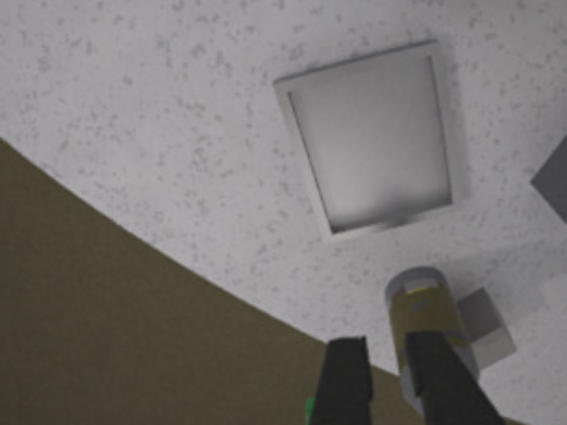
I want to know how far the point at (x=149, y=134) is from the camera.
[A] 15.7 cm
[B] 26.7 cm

[B] 26.7 cm

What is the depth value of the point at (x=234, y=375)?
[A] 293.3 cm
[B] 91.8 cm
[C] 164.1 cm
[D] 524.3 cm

[C] 164.1 cm

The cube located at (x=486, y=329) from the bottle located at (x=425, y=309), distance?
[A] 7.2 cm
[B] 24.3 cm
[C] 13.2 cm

[A] 7.2 cm

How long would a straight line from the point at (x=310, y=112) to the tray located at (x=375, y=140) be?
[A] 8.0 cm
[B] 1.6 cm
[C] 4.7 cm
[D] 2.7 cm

[C] 4.7 cm

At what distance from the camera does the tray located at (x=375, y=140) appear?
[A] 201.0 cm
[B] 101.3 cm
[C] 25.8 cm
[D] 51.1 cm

[C] 25.8 cm

